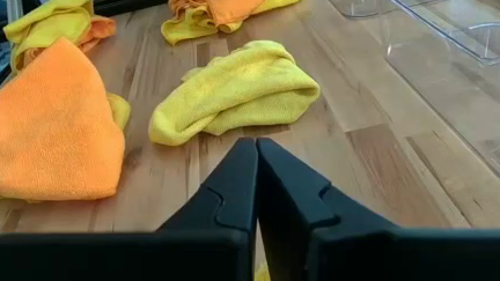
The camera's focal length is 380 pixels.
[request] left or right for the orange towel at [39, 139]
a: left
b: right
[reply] a
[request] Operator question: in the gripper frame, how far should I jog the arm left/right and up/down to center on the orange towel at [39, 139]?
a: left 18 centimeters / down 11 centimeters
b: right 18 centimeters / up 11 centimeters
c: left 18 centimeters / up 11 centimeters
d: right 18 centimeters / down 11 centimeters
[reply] a
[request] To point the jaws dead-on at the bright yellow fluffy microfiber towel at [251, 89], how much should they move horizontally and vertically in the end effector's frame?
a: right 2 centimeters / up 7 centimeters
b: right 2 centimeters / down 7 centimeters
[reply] b
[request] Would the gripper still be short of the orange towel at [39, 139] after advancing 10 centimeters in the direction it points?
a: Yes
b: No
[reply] a
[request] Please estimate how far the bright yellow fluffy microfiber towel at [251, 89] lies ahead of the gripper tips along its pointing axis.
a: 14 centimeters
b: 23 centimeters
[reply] b
